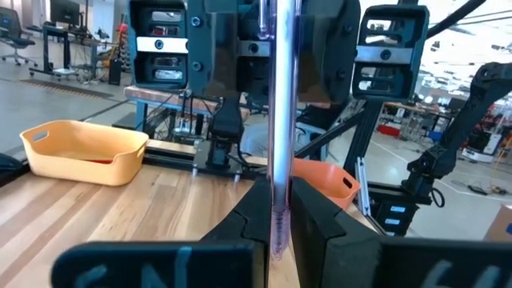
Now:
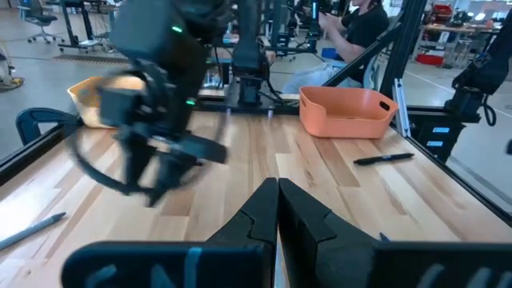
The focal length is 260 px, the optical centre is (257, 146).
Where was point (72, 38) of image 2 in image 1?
[46, 64]
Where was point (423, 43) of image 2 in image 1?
[383, 116]
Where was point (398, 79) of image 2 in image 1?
[360, 158]
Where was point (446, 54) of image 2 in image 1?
[402, 127]
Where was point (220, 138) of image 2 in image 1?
[182, 201]
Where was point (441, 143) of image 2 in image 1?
[398, 222]
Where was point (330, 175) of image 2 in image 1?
[290, 256]
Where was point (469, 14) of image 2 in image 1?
[420, 96]
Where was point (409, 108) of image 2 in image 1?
[369, 185]
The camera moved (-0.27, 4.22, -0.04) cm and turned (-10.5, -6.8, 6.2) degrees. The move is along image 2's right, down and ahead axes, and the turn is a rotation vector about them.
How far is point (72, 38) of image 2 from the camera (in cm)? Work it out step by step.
Match in image 1: (46, 64)
Lens distortion: small
Without the rotation = (46, 64) rotated by (10.5, 6.8, -6.2) degrees = (72, 40)
Parallax in y = 40 - 38 = 2 px, too small to triangulate
Estimated depth ≈ 431.2 cm
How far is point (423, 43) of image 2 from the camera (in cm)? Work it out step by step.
Match in image 1: (383, 116)
Lens distortion: small
Without the rotation = (383, 116) rotated by (10.5, 6.8, -6.2) degrees = (423, 45)
Parallax in y = 45 - 43 = 2 px, too small to triangulate
Estimated depth ≈ 457.4 cm
